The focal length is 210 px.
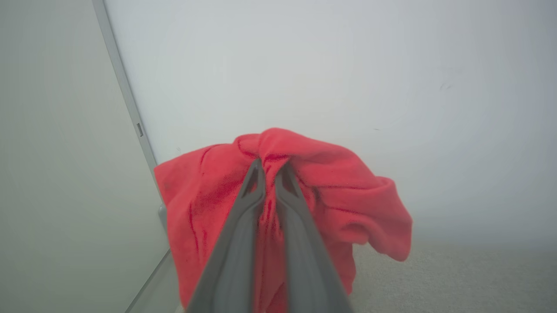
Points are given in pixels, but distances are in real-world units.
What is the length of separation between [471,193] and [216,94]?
0.616m

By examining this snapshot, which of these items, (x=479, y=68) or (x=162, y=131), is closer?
(x=479, y=68)

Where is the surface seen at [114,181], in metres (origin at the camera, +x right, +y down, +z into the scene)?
(-0.387, 0.075, 0.499)

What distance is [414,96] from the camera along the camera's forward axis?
400 millimetres

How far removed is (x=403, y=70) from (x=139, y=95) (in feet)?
2.145

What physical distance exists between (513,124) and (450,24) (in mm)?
218

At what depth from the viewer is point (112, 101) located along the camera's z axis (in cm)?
47.9

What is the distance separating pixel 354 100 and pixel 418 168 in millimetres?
204

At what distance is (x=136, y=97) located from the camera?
0.598 meters

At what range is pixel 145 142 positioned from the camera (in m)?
0.576

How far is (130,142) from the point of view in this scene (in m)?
0.531

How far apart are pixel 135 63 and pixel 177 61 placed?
0.138m

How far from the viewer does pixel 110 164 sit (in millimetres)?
486

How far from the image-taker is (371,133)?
0.452 m

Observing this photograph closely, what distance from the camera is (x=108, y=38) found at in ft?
1.552

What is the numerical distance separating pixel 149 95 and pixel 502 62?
783mm

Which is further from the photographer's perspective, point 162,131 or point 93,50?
point 162,131

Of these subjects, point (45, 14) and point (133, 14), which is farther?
point (133, 14)

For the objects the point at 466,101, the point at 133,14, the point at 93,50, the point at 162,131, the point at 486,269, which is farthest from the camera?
the point at 162,131

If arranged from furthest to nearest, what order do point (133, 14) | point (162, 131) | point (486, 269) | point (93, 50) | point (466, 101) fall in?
1. point (162, 131)
2. point (133, 14)
3. point (93, 50)
4. point (466, 101)
5. point (486, 269)

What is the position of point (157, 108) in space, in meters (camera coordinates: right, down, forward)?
(-0.340, -0.118, 0.606)

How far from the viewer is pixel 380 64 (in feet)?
1.298

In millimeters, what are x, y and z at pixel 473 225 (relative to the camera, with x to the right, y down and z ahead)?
(447, 173, 462)
